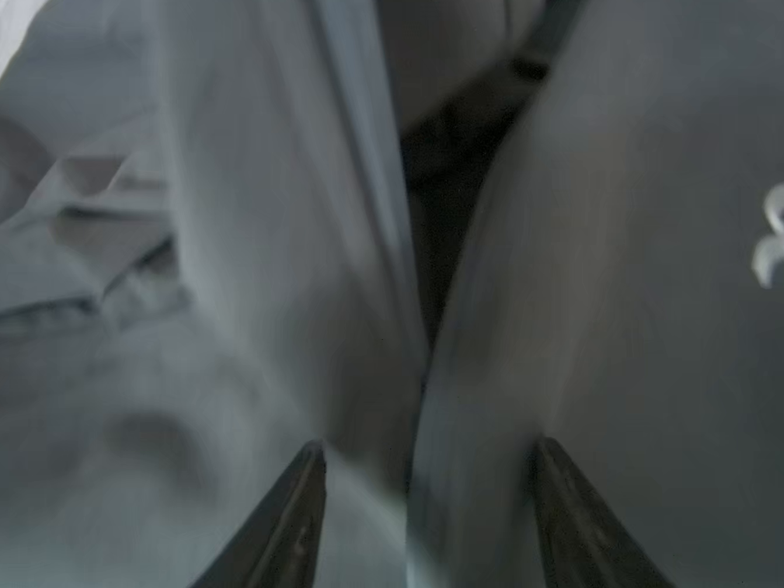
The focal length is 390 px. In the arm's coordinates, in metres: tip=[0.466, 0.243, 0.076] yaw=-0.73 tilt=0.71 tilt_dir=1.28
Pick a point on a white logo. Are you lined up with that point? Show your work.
White logo: pixel (783, 238)
Spot straight below the gripper: (430, 457)
Offset right in the picture ≈ 0.087 m
Offset up in the picture ≈ 0.050 m
Picture right, in the arm's axes = (cos(yaw), sin(yaw)) = (cos(-0.73), sin(-0.73)) = (0.745, -0.667)
Picture up, in the arm's axes = (-sin(yaw), cos(yaw)) = (0.667, 0.745)
Move = offset right × picture right + offset up × picture up = 0.087 × (0.745, -0.667) + 0.050 × (0.667, 0.745) = (0.098, -0.021) m
New position = tip + move = (0.466, 0.243) + (0.098, -0.021) = (0.564, 0.222) m
Length of the move = √(0.098² + (-0.021)²) = 0.100 m
Lined up (within 0.02 m)? 0.100 ≥ 0.02, so no
